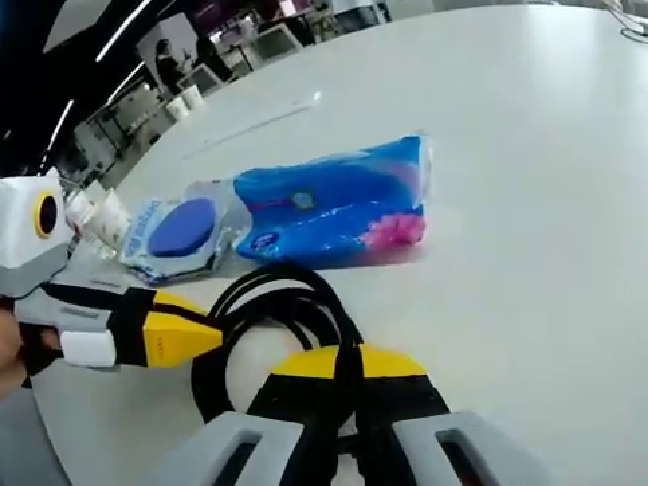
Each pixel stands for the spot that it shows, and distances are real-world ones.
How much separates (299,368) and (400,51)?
50.6 centimetres

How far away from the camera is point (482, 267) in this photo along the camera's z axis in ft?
0.424

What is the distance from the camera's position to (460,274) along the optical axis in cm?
13.3

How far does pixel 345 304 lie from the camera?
0.153 meters

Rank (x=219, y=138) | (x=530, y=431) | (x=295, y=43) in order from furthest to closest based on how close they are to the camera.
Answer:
(x=295, y=43)
(x=219, y=138)
(x=530, y=431)

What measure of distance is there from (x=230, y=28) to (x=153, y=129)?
2.040 m

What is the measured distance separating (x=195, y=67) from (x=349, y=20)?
1576 mm

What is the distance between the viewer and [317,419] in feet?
0.217

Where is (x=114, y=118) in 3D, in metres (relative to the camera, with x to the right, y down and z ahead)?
(-3.744, -2.054, 3.608)

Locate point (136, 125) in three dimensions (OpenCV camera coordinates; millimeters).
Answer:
(-3170, -1851, 3647)

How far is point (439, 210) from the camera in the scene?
164 millimetres

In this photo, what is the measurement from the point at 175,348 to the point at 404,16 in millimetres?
3067

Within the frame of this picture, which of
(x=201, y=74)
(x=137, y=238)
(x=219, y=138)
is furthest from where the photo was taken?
(x=201, y=74)

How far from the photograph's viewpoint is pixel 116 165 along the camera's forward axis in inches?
144.97

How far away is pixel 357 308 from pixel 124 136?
5.383m

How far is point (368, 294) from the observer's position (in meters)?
0.150

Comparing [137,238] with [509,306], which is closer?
[509,306]

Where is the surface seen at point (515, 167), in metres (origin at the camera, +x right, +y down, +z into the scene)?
(0.130, -0.050, 0.156)

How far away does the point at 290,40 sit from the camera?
1.957 metres

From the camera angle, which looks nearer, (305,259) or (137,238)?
(305,259)

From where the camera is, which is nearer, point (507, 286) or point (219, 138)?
point (507, 286)

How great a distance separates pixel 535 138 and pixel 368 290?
17.3 centimetres

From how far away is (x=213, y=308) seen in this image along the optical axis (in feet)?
0.585
